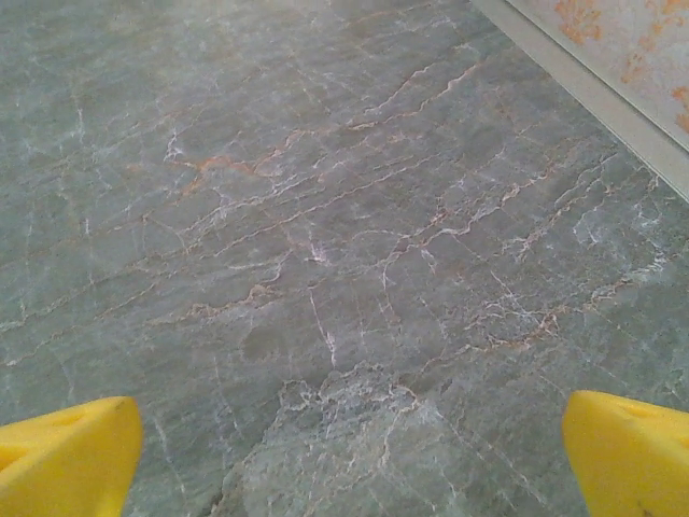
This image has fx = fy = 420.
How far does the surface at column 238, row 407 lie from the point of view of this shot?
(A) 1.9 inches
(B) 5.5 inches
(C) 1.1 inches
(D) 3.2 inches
B
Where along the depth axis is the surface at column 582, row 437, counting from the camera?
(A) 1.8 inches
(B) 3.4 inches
B
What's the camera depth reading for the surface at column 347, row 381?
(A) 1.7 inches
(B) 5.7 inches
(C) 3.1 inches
B
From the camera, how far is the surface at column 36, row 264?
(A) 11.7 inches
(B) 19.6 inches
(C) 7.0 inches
C
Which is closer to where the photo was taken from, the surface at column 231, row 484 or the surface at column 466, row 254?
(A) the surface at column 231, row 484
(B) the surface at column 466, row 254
A
